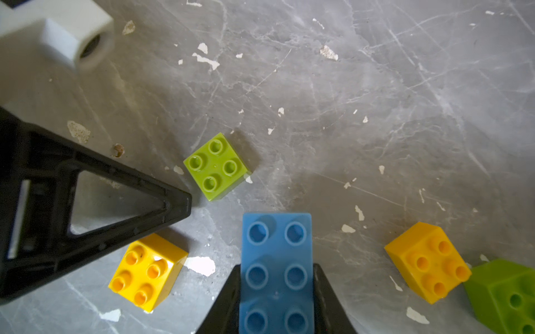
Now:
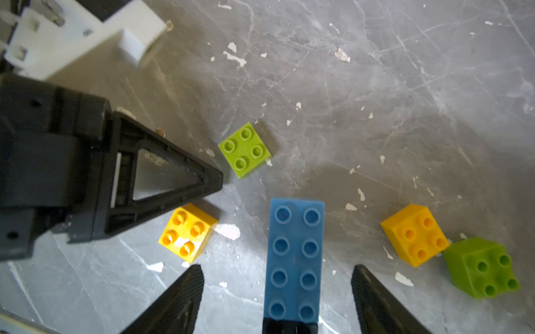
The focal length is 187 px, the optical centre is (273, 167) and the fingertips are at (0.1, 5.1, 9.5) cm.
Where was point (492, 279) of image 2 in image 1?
[528, 317]
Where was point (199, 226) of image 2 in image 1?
[159, 265]
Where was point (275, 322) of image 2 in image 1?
out of view
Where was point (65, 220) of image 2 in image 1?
out of view
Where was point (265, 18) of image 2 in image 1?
[239, 15]
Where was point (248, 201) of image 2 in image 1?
[224, 226]
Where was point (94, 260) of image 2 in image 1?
[34, 311]
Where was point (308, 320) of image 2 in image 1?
out of view
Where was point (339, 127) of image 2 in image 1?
[329, 135]
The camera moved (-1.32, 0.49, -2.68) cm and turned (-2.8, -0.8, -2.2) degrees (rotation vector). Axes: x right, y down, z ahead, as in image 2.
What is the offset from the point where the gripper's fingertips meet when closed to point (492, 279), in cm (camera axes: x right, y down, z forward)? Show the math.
In image 1: (528, 317)
Lens distortion: small
Corrected for the turn = (528, 317) rotated by (2.8, 0.8, 2.2) degrees = (520, 314)
Disparity in y = 314 - 279 = 35 px
Pixels from centre = 314 - 167 = 147 px
Depth = (focal length × move down - pixels from centre × move ahead) / disparity = (187 × 0.49 - 147 × (-2.68)) / 35 = (91.63 - (-393.96)) / 35 = 485.59 / 35 = 13.9 cm
Right of the camera ≈ 16.3 cm
Down from the camera ≈ 7.9 cm
From the fingertips = (right, down, depth) - fingertips = (16.3, 7.9, 13.9) - (0.1, 5.1, 9.5) = (16.2, 2.8, 4.4) cm
If I closed now, would that point be between the fingertips? no
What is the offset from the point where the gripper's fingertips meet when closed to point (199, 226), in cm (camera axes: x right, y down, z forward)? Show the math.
In image 1: (159, 265)
Lens distortion: small
Corrected for the turn = (159, 265) rotated by (2.8, 0.8, 2.2) degrees = (162, 249)
Disparity in x = 162 - 199 = -37 px
Pixels from centre = 162 - 273 = -111 px
Depth = (focal length × move right - pixels from centre × move ahead) / disparity = (187 × (-1.32) - (-111) × (-2.68)) / (-37) = (-246.84 - 297.48) / (-37) = -544.32 / (-37) = 14.7 cm
Right of the camera ≈ -5.8 cm
Down from the camera ≈ 4.4 cm
From the fingertips = (right, down, depth) - fingertips = (-5.8, 4.4, 14.7) - (0.1, 5.1, 9.5) = (-5.9, -0.7, 5.2) cm
If I closed now, would that point be between the fingertips? no
